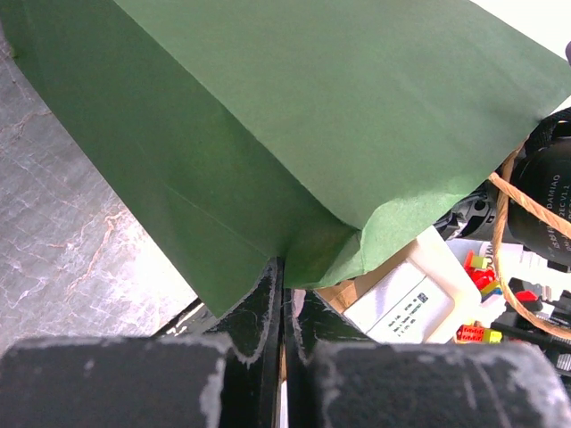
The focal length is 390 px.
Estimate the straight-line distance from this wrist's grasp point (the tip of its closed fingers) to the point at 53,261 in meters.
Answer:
0.219

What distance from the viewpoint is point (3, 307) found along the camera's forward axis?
10.47 inches

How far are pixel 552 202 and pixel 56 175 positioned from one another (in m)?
0.304

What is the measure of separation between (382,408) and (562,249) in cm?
16.1

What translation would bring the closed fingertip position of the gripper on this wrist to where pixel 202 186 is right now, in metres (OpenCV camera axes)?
(-0.032, -0.030, 0.004)

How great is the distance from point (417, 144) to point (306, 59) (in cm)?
5.5

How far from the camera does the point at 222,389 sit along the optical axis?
0.035m

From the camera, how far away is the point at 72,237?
292 mm

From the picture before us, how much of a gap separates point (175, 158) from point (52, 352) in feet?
0.439

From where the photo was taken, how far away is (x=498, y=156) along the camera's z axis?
0.452ft

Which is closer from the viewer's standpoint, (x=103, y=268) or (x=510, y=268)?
(x=103, y=268)

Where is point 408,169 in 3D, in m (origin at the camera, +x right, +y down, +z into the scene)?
(0.040, -0.014, 0.125)

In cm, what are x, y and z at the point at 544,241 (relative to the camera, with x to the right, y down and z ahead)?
(11.0, 1.2, 16.1)

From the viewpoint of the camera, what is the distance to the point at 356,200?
114 millimetres

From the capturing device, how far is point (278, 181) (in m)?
0.122

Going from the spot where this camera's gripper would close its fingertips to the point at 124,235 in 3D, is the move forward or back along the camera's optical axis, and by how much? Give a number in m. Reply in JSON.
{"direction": "forward", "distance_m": 0.170}

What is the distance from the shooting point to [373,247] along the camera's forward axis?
0.124m

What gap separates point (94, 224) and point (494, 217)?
0.277 metres

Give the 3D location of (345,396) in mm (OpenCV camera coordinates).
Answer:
(5, 15, 31)

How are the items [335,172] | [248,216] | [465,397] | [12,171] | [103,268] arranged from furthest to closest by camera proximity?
[103,268] → [12,171] → [248,216] → [335,172] → [465,397]

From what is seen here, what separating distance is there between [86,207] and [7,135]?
6.9 cm

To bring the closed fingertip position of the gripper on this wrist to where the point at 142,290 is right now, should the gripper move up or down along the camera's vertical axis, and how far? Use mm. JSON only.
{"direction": "down", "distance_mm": 47}

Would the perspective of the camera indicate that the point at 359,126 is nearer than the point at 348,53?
Yes

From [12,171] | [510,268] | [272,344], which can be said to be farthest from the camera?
[510,268]

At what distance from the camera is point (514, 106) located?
0.518 feet

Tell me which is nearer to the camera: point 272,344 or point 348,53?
point 272,344

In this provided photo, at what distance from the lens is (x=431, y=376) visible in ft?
0.103
